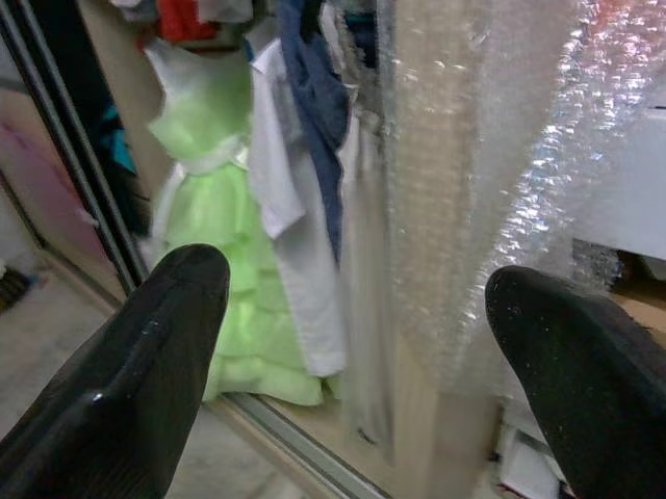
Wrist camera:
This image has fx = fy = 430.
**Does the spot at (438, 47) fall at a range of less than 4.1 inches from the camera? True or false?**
False.

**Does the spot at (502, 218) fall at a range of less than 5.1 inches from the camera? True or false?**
False.

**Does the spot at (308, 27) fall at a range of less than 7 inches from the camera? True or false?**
False.

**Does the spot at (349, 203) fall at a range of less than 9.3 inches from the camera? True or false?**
False.

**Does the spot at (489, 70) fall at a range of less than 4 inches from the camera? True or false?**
False.

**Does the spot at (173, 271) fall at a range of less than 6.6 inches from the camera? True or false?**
True.

